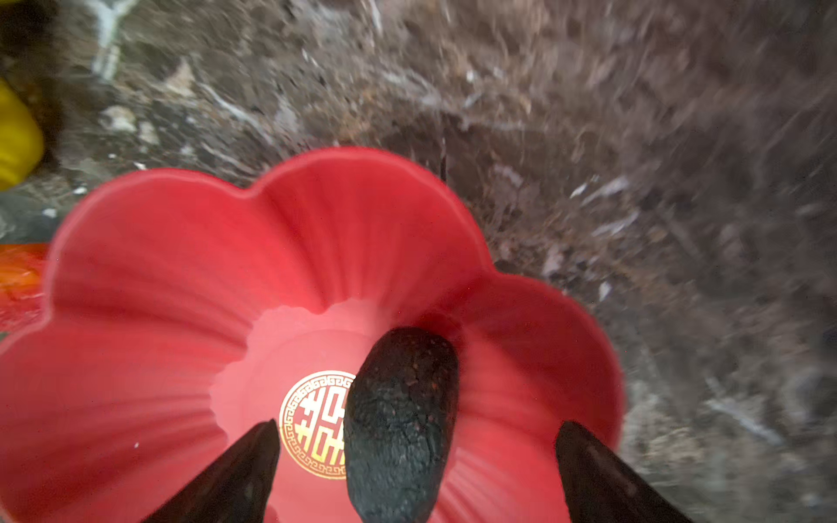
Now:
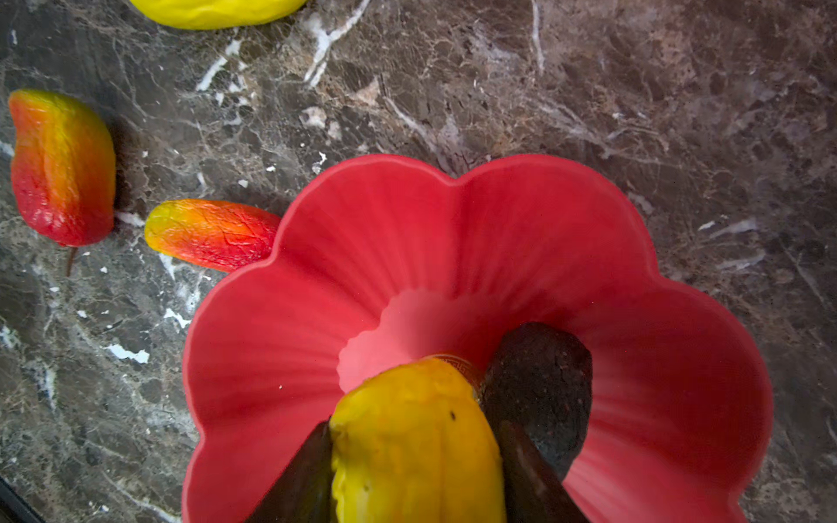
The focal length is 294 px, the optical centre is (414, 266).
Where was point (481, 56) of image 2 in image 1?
[307, 18]
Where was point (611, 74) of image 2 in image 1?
[459, 27]
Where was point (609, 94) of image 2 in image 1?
[459, 52]
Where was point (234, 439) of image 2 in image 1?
[73, 522]
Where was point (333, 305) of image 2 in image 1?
[178, 345]
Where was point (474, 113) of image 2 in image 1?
[311, 92]
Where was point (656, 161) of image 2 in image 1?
[519, 126]
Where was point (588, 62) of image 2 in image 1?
[431, 15]
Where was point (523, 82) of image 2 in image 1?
[361, 47]
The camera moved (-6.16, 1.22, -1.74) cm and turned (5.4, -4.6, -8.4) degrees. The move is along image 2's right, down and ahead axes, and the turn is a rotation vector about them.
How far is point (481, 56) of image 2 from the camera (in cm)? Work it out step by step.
In image 1: (307, 18)
Lens distortion: small, but non-square pixels can throw off triangulation
Depth: about 16.7 cm
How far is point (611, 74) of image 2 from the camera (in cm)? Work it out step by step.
In image 1: (459, 27)
Lens distortion: small, but non-square pixels can throw off triangulation
Depth: about 16.0 cm
